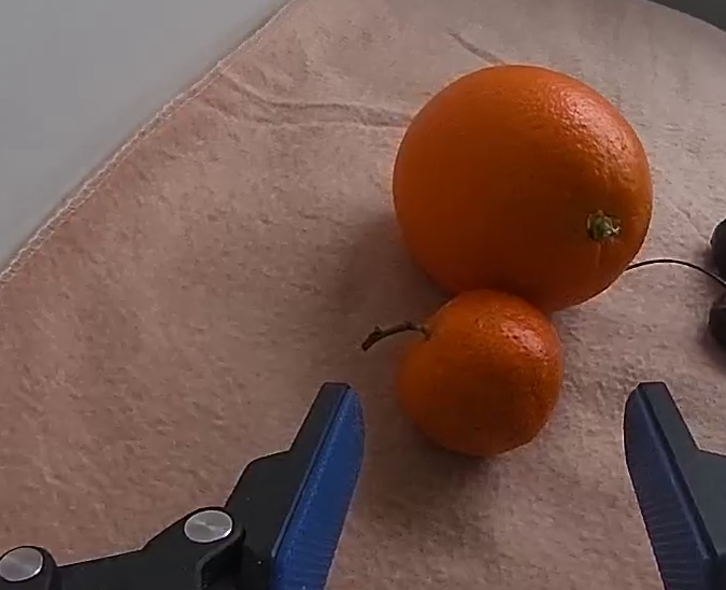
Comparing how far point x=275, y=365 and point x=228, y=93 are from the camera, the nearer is point x=275, y=365.
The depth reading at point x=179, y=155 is 19.1 cm.
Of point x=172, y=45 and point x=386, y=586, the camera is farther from point x=172, y=45.
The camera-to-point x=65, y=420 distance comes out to 13.5 cm.
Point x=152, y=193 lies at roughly 18.0 cm from the camera.
